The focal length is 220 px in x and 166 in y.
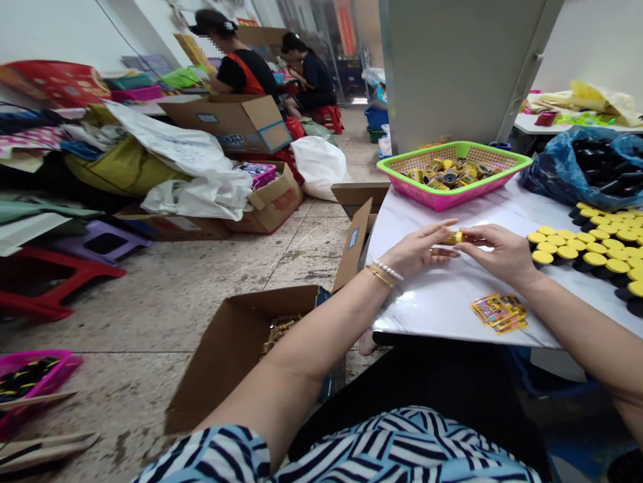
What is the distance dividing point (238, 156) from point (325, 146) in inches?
23.89

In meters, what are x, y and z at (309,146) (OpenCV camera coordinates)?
(-0.072, -0.931, 1.747)

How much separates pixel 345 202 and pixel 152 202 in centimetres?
114.7

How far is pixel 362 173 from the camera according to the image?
2.023 meters

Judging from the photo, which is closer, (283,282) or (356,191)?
(356,191)

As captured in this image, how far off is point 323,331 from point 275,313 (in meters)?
0.627

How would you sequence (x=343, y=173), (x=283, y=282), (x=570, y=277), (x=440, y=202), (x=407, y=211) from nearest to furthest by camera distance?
(x=570, y=277) < (x=440, y=202) < (x=407, y=211) < (x=283, y=282) < (x=343, y=173)

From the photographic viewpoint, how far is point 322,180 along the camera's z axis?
1.649 metres

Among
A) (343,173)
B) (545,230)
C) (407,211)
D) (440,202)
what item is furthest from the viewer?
(343,173)

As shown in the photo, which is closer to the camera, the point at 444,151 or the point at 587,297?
the point at 587,297

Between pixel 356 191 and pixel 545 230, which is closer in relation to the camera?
pixel 545 230

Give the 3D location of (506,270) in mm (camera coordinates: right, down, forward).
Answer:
(241, 54, 229)

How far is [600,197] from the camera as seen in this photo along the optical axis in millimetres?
269

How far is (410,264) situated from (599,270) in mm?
351

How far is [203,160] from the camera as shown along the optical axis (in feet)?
4.974

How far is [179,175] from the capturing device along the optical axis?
1.632 meters

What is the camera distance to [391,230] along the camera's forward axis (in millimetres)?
456

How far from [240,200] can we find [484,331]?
140.2 cm

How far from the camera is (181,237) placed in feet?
6.375

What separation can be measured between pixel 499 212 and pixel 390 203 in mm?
273

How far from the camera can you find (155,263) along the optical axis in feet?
6.354

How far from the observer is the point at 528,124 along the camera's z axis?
0.748 meters

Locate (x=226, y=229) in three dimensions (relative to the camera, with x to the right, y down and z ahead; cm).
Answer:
(-56.2, -10.6, 175.0)
